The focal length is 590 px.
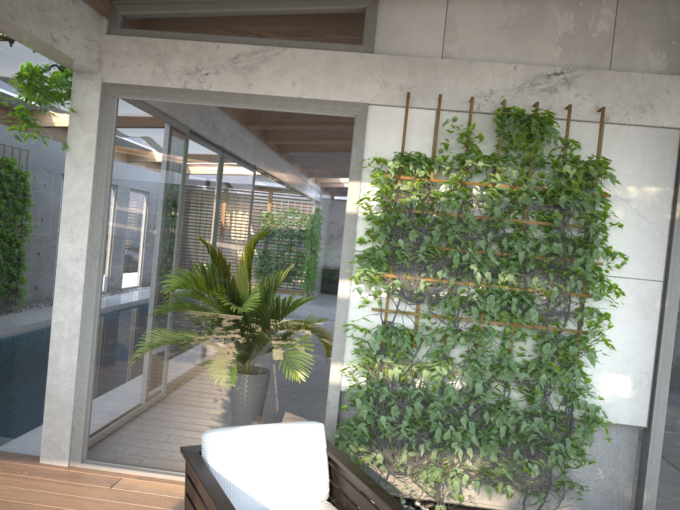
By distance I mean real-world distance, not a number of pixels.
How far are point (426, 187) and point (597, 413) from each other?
1.72 metres

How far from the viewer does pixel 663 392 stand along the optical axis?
3.74 metres

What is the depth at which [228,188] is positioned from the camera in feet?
13.1

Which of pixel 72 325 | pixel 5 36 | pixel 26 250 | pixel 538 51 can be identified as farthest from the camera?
pixel 26 250

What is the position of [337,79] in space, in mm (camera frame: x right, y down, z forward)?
(-15, -1151, 3859)

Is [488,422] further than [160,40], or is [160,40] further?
[160,40]

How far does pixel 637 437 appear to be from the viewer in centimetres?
384

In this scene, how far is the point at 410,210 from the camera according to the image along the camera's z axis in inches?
147

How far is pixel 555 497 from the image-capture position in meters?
3.68

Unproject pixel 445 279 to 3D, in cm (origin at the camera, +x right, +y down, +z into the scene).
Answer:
(69, 16, 386)

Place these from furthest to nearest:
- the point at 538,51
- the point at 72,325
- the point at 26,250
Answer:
the point at 26,250
the point at 72,325
the point at 538,51

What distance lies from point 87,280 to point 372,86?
234cm

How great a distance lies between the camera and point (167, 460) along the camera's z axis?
4067 mm

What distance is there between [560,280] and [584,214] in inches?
16.9

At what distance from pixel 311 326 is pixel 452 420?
1088 millimetres

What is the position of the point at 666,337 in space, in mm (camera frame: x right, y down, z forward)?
(2066, 519, 3727)

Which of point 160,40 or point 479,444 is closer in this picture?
point 479,444

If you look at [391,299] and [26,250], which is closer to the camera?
[391,299]

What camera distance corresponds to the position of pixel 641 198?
3.74 meters

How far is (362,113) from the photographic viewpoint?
12.7 ft

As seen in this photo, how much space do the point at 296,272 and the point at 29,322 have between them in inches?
274

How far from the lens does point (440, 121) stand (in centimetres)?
384

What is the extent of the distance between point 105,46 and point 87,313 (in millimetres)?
1827
